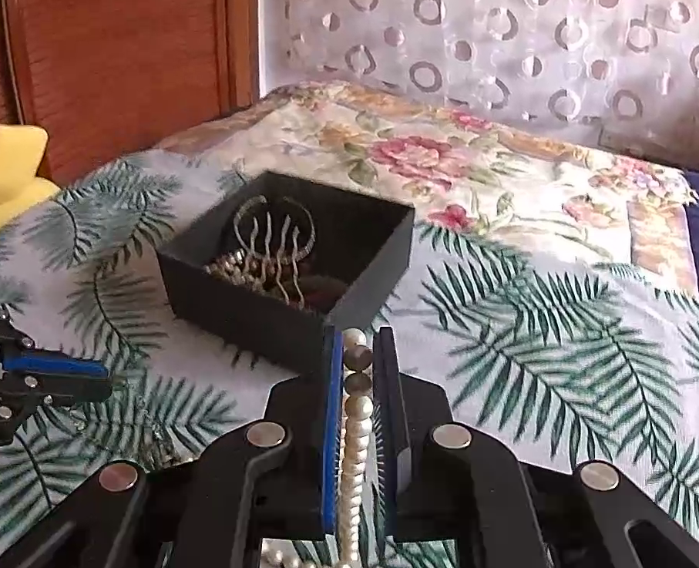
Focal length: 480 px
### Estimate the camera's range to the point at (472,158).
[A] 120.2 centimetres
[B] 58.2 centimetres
A

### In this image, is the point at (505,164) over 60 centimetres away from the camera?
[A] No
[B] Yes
B

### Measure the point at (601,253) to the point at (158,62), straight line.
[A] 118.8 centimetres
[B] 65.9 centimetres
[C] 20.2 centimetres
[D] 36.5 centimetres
A

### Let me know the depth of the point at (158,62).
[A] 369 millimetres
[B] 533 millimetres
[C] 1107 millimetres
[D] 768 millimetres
C

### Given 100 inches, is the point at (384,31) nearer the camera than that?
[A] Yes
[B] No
A

